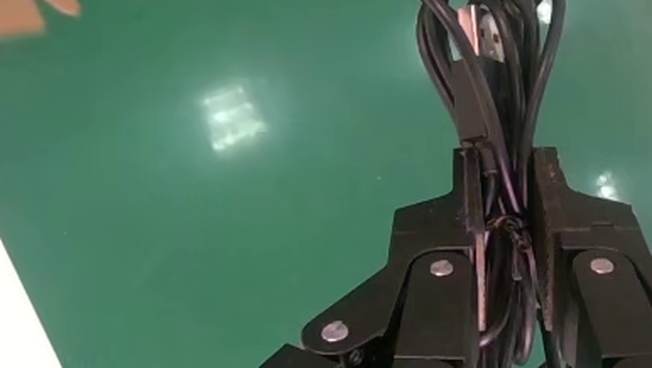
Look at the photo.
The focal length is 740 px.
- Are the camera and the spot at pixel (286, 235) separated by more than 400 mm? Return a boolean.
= true
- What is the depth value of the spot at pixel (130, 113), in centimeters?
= 52.9
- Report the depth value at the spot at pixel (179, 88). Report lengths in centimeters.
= 55.9
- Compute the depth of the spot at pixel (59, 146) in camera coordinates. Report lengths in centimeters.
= 49.3
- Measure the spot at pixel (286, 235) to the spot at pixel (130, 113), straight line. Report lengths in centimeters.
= 15.3
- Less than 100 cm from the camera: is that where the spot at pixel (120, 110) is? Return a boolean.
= true
